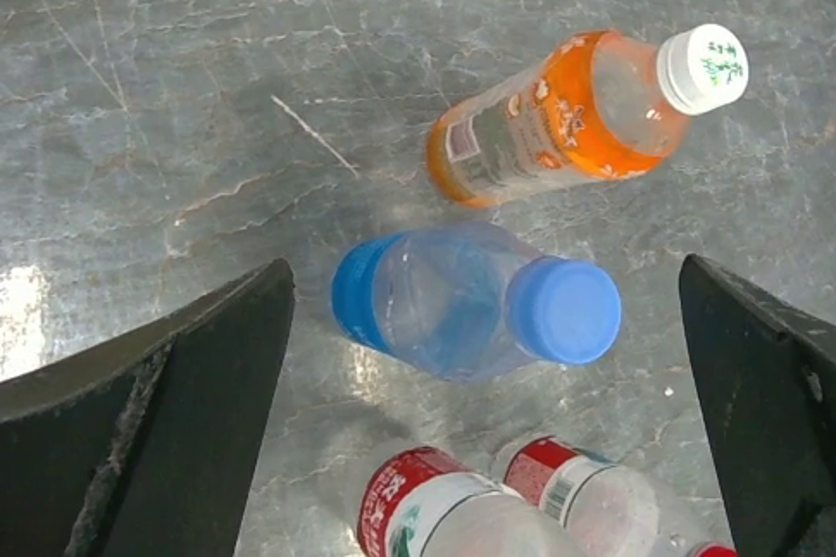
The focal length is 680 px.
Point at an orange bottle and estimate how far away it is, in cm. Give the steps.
Pixel: (595, 114)
Endpoints: (572, 38), (601, 180)
Apparent size = sqrt((601 - 572)^2 + (180 - 38)^2) = 145 px
True size ≈ 6.2 cm
Depth = focal length * true size / apparent size = 680 * 6.2 / 145 = 29.1 cm
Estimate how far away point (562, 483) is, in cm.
35.9
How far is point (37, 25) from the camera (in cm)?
33.6
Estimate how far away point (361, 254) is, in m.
0.325
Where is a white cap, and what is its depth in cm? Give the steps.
Pixel: (702, 68)
Endpoints: (661, 85), (743, 53)
Apparent size = sqrt((743 - 661)^2 + (85 - 53)^2) = 88 px
True size ≈ 3.2 cm
Depth = focal length * true size / apparent size = 680 * 3.2 / 88 = 24.7 cm
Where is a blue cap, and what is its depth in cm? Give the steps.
Pixel: (561, 300)
Endpoints: (507, 310), (621, 310)
Apparent size = 621 - 507 = 114 px
True size ≈ 3.6 cm
Depth = focal length * true size / apparent size = 680 * 3.6 / 114 = 21.5 cm
